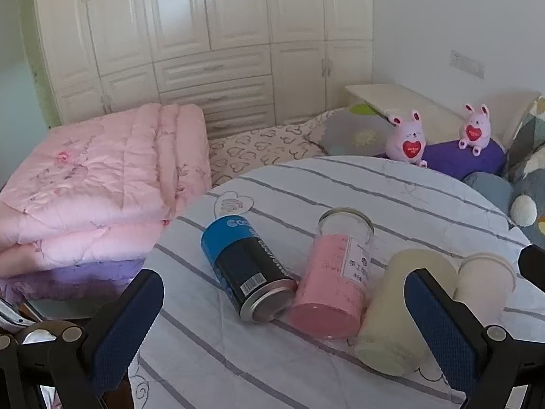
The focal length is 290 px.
Question: Planning a pinch grasp: is the blue-and-black can-like cup narrower than the 5 in finger gap? (Y/N)
Answer: Y.

Question: Depth of the blue-and-black can-like cup from the viewer? Measure in inches.
Answer: 10.0

